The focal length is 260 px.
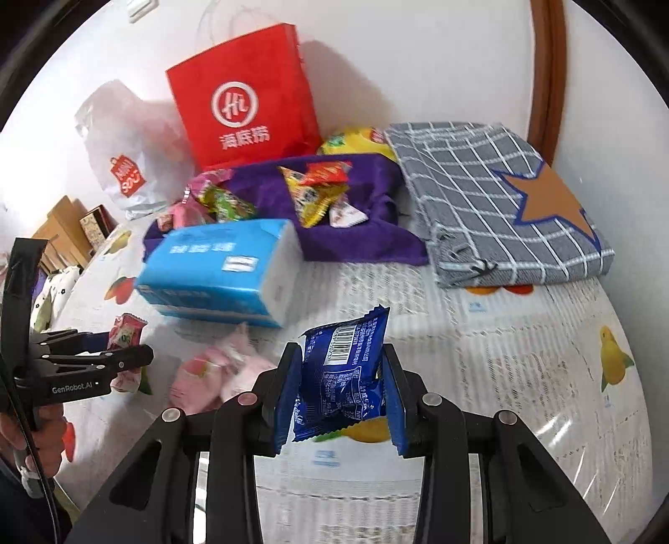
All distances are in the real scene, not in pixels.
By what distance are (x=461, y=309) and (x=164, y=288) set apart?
26.2cm

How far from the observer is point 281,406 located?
0.245ft

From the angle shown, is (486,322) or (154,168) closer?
(486,322)

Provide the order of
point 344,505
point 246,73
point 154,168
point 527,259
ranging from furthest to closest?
point 154,168 → point 246,73 → point 527,259 → point 344,505

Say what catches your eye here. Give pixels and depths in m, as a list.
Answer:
- glossy blue snack packet (345, 376): 0.108 m
- red paper bag (246, 100): 0.312 m
- folded grey checked cloth (501, 196): 0.278 m
- purple cloth (355, 234): 0.236 m

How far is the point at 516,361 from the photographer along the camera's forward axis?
0.164 metres

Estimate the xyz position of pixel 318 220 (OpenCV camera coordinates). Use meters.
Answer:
(-0.026, -0.076, 0.300)

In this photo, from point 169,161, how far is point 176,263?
33.7cm

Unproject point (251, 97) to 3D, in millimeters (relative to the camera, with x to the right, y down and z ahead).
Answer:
(-139, -294, 309)

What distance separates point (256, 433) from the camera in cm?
6.4

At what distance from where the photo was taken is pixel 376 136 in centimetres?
39.7

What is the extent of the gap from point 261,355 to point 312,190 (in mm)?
191

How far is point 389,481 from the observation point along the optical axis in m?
0.124

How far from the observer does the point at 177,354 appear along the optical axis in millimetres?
206

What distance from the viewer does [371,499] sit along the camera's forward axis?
117 millimetres

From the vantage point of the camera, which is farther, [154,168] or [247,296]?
[154,168]

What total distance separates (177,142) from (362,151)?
374 mm

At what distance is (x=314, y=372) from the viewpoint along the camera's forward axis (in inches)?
4.41
